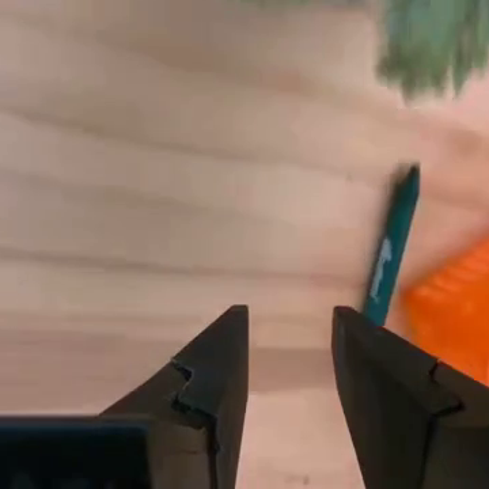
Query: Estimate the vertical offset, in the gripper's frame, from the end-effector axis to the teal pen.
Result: 1.8cm up
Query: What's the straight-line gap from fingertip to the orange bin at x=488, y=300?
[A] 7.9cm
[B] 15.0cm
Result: [A]
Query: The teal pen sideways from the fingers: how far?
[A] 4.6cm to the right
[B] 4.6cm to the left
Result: [A]
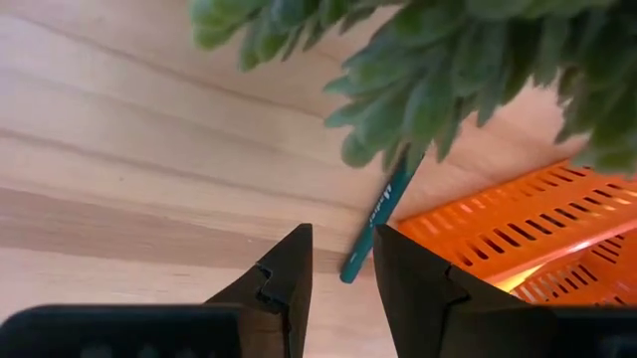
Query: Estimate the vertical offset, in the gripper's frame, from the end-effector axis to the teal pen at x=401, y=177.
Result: 0.3cm up
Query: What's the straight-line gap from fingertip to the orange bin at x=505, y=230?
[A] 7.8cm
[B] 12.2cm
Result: [A]
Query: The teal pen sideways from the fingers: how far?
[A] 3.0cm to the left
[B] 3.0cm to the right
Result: [B]
